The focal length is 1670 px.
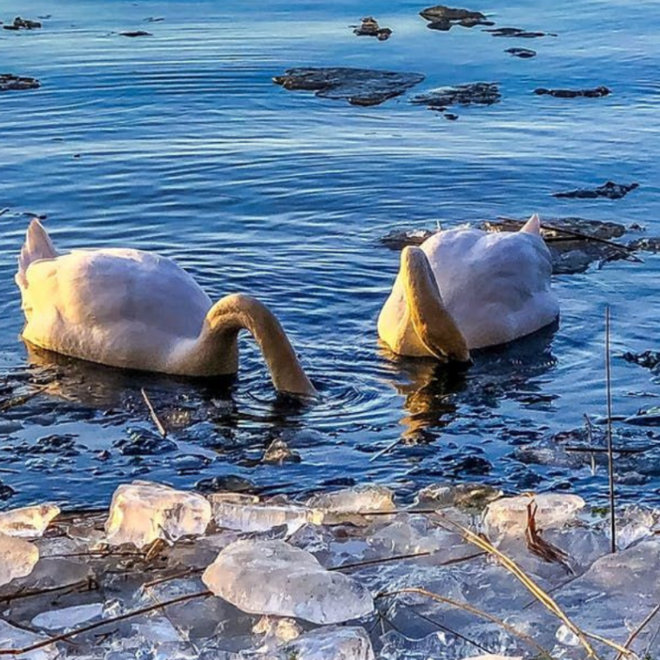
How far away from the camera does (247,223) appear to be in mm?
11094

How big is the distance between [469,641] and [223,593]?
0.69 meters

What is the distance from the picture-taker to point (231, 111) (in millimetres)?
14067

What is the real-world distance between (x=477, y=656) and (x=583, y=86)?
37.2 ft

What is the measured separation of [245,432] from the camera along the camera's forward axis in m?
8.06

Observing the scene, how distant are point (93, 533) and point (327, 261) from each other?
4.98m

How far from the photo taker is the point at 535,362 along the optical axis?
8.95 metres

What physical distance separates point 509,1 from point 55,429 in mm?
12057

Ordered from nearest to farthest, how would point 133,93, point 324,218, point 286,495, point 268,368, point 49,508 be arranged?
point 49,508
point 286,495
point 268,368
point 324,218
point 133,93

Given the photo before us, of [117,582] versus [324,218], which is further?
[324,218]

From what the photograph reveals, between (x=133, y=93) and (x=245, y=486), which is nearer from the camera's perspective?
(x=245, y=486)

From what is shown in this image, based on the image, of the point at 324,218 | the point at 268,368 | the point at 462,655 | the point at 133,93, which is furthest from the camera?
the point at 133,93

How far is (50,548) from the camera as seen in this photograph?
5236 mm

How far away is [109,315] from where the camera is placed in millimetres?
9064

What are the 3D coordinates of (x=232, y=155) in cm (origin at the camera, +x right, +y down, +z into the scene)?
(-74, -133, 1271)

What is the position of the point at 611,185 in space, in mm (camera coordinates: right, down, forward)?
(2011, -1035, 11967)

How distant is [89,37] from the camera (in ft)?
55.8

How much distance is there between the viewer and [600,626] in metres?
4.59

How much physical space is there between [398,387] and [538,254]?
5.19 ft

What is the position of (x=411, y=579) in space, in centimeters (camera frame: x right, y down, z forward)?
(24, 72, 484)

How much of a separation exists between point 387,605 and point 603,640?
690 mm

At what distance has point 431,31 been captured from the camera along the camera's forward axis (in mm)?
17045

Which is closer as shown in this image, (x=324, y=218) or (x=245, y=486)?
(x=245, y=486)
